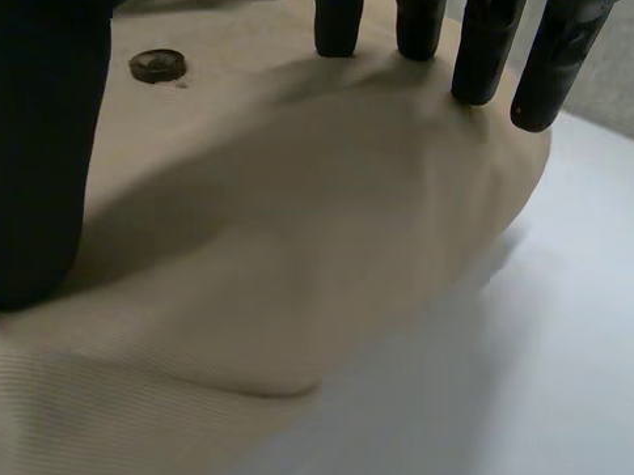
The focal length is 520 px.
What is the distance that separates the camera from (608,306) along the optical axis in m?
0.341

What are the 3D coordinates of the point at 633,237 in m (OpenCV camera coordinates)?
(0.246, 0.000, 0.398)

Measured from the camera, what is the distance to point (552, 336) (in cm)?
31.8

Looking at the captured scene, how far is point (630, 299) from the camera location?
349 millimetres

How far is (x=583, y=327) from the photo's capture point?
1.067 feet

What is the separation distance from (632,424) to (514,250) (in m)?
0.135

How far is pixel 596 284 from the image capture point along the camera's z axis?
1.166ft

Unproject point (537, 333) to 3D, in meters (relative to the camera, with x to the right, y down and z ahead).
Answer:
(0.137, 0.059, 0.318)

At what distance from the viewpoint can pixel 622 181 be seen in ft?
1.493

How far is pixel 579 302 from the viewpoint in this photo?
0.341 metres

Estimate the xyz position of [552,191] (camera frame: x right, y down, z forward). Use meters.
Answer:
(0.197, -0.038, 0.432)

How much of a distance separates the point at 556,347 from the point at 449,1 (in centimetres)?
43.8

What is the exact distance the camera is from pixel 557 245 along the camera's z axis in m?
0.382

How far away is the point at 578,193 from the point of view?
17.10 inches
